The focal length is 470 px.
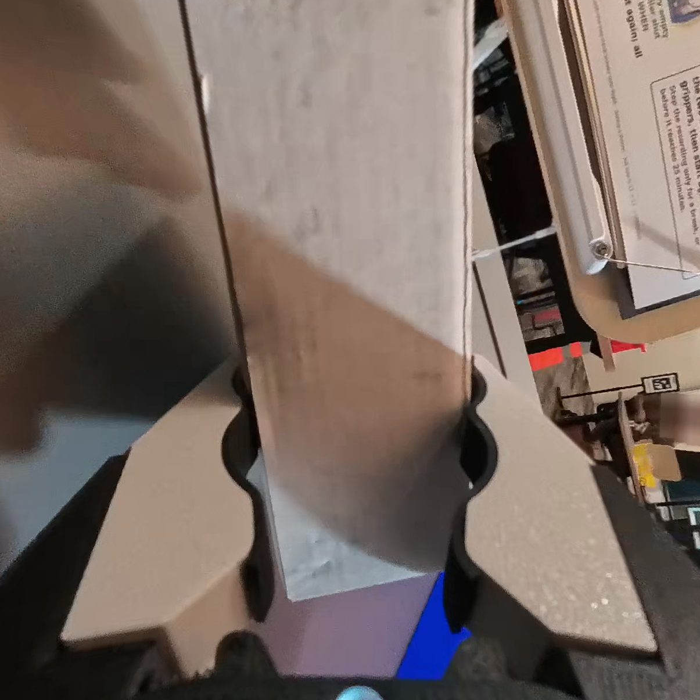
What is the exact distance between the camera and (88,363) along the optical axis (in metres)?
0.155

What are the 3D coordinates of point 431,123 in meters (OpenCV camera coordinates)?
(0.016, -0.043, 0.094)

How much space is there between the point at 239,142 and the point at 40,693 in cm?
9.0

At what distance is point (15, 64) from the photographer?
164 millimetres

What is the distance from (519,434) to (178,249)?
159mm

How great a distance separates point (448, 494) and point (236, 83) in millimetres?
101

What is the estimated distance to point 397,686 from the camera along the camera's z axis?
0.160ft

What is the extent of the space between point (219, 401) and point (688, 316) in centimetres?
35.1

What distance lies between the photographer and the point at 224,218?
0.097 m

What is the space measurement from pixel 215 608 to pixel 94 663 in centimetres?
1.5

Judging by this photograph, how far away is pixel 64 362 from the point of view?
0.149m

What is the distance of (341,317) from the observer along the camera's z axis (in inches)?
4.09

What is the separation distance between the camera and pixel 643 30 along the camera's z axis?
0.991 feet

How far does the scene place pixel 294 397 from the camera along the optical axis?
0.109m

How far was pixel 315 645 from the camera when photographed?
0.670ft

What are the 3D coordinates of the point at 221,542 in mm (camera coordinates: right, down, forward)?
(-20, 30, 72)

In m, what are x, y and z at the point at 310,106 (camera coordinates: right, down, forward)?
(-0.007, -0.044, 0.091)
